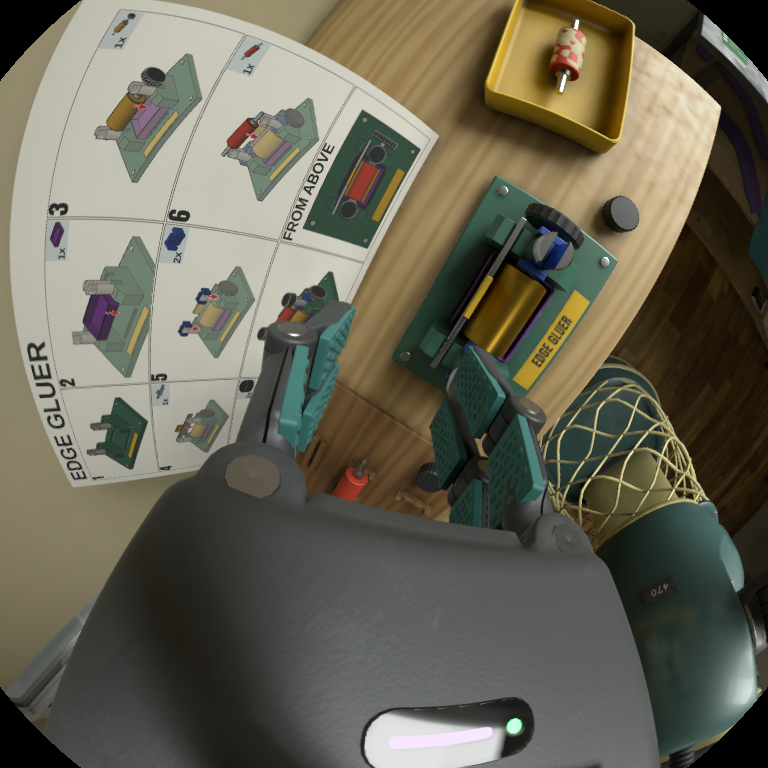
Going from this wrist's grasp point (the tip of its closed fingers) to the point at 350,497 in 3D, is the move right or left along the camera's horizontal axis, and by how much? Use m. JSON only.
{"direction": "left", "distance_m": 0.045}

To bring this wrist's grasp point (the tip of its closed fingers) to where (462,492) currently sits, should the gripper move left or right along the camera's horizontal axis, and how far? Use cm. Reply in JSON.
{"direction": "right", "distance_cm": 2.5}

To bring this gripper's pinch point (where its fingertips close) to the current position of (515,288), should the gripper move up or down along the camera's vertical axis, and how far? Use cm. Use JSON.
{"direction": "up", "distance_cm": 6.8}

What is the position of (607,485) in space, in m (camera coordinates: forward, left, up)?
(0.743, -0.743, -0.337)

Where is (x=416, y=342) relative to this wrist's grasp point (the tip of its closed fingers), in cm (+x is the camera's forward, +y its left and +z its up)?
(14.2, -2.5, 4.0)

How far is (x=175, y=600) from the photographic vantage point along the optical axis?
0.059ft

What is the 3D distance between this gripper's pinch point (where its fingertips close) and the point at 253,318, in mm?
161

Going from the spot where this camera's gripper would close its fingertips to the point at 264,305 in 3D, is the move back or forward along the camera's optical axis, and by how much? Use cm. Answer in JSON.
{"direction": "forward", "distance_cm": 9.7}

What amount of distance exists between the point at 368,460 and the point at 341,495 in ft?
0.21

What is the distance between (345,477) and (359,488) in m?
0.02

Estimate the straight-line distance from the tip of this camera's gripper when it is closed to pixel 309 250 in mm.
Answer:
154

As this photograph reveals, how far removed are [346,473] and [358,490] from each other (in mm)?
26

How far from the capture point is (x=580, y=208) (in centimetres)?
18.5

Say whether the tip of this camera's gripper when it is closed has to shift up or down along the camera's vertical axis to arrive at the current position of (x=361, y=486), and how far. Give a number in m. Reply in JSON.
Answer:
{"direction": "down", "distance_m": 0.117}

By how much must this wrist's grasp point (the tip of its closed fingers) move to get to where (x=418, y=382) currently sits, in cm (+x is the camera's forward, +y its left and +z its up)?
(16.9, -3.0, 0.3)

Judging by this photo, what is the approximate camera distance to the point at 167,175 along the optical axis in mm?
112

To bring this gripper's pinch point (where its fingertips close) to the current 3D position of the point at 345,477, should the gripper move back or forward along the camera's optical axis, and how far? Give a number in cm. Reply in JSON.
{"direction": "forward", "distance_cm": 19.9}

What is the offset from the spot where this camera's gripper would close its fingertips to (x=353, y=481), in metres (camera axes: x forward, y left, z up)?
(0.194, 0.040, -0.109)

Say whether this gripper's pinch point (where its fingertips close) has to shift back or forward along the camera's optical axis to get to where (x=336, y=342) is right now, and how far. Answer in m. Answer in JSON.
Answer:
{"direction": "back", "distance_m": 0.024}

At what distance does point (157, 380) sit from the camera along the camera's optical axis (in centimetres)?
20.0
